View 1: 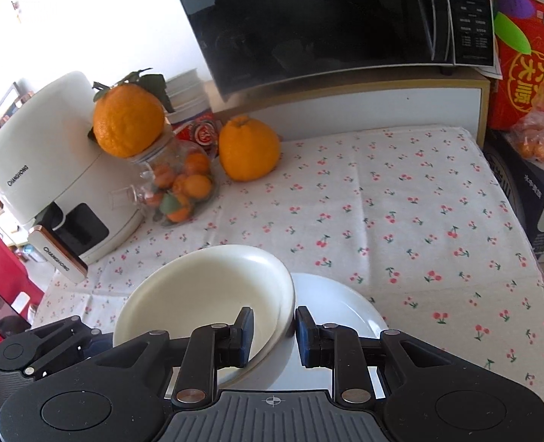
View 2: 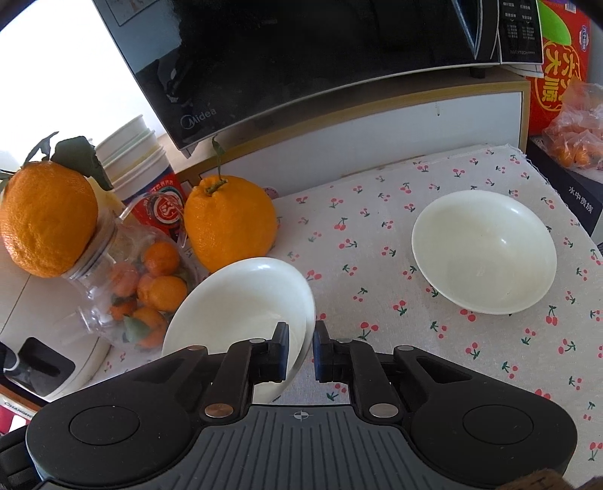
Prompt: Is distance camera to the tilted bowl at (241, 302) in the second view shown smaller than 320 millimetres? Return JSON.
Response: {"value": true}

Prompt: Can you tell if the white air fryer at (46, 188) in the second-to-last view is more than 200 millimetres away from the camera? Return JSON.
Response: {"value": true}

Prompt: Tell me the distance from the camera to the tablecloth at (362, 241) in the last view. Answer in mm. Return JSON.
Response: {"value_mm": 269}

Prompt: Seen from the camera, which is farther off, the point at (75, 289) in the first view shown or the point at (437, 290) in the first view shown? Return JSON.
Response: {"value": "point at (75, 289) in the first view shown"}

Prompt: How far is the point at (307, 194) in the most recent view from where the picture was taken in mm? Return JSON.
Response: {"value_mm": 342}

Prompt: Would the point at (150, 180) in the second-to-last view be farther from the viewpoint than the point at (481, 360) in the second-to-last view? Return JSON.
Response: {"value": true}

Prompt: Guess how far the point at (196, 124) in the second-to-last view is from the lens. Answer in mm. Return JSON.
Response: {"value_mm": 446}

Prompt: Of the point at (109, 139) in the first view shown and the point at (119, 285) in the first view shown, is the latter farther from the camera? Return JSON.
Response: {"value": true}

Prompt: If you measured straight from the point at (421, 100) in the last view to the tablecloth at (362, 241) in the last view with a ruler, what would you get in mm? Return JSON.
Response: {"value_mm": 198}

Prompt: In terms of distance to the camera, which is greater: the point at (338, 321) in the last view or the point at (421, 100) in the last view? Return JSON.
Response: {"value": "point at (421, 100) in the last view"}

